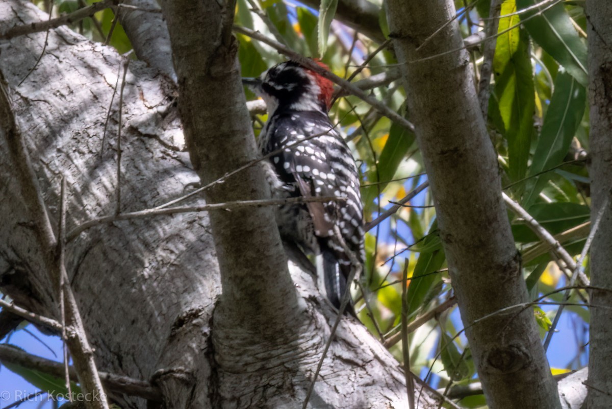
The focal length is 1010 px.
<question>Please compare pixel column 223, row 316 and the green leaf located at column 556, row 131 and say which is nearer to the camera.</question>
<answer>pixel column 223, row 316</answer>
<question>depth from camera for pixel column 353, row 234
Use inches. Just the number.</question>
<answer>29.9</answer>
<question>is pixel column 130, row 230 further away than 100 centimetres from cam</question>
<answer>Nope</answer>
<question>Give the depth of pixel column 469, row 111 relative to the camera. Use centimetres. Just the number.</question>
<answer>47.6</answer>
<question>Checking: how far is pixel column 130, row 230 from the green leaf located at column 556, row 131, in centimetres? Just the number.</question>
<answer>27.1</answer>
